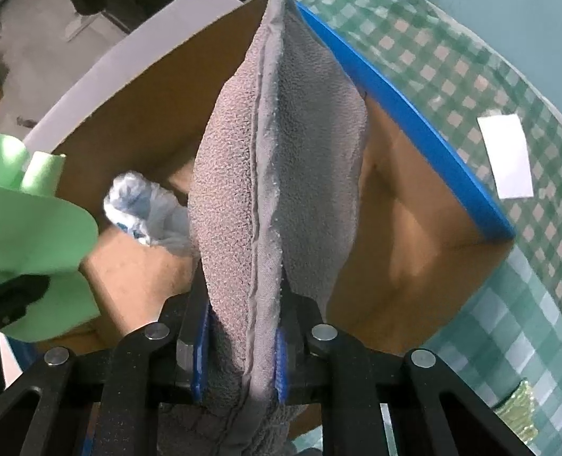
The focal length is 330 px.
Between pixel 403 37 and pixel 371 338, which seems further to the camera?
pixel 403 37

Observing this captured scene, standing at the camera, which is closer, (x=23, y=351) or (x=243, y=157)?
(x=243, y=157)

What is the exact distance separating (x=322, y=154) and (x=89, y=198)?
213 millimetres

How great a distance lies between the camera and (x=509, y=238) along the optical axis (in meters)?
0.15

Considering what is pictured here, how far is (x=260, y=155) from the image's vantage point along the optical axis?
0.315 feet

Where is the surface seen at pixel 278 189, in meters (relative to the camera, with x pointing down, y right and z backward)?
(-0.011, -0.001, -0.098)

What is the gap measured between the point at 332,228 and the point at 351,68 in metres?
0.11

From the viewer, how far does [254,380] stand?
8.7 cm

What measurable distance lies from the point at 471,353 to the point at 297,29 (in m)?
0.29

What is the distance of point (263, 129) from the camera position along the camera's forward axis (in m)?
0.10

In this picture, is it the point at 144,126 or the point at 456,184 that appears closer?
the point at 456,184

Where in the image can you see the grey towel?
(281, 163)

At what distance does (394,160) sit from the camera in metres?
0.23

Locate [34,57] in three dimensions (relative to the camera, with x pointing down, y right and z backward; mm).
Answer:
(-860, -1268, -1168)

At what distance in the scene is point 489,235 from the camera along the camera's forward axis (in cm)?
17.1

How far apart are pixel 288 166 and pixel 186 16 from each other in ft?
1.02

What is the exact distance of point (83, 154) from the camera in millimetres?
200

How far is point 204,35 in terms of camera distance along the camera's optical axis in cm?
18.6
